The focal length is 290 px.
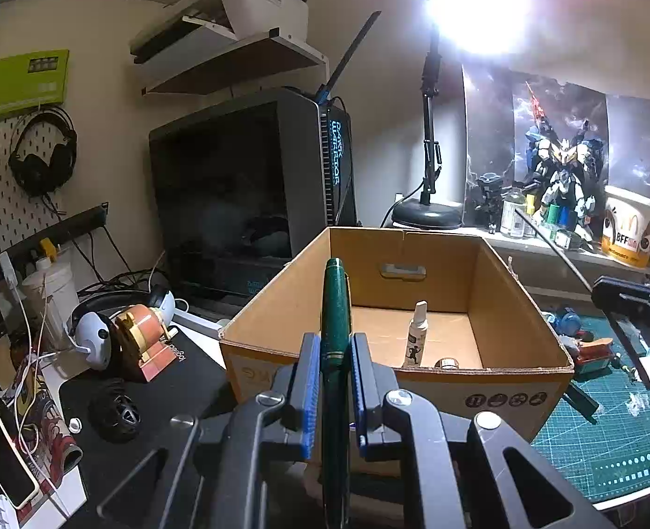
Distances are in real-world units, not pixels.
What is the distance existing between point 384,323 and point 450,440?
432 millimetres

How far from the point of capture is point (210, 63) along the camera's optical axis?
1.589 feet

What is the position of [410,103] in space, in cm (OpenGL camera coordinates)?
(20.1, 38.7, -59.3)

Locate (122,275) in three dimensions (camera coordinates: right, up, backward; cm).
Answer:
(-57.5, -2.7, -67.0)

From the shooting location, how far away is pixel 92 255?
1.885 feet

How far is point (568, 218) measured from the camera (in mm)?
430

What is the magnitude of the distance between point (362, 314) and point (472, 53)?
1.982 ft

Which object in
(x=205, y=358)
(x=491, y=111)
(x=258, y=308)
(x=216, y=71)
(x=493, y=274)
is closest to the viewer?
(x=258, y=308)

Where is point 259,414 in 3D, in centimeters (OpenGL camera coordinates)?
(-1.9, -4.2, -7.3)

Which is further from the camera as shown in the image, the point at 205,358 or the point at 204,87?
the point at 204,87

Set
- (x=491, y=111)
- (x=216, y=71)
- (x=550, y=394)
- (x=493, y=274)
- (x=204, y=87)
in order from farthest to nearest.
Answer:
(x=204, y=87) → (x=216, y=71) → (x=491, y=111) → (x=493, y=274) → (x=550, y=394)

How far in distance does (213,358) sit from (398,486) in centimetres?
32.6

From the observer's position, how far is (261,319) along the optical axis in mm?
275

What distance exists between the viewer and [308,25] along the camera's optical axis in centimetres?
54.9

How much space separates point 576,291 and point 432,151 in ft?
1.570

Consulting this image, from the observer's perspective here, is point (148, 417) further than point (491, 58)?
No

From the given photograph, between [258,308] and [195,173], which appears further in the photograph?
[195,173]

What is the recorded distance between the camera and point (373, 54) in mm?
568

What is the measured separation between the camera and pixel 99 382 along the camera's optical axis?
32.5 centimetres

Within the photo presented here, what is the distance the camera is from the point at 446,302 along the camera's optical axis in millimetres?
493

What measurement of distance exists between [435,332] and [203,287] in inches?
22.87

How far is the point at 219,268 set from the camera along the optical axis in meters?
0.670

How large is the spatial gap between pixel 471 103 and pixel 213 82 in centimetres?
64.4
